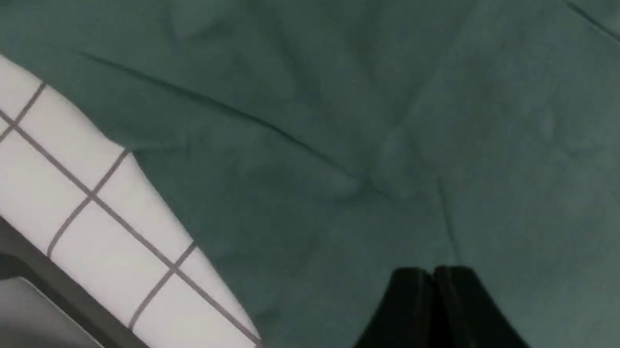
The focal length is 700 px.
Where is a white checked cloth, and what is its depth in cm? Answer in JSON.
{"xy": [8, 135], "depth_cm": 31.6}
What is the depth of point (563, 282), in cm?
27.3
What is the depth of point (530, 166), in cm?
27.8
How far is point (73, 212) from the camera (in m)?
0.310
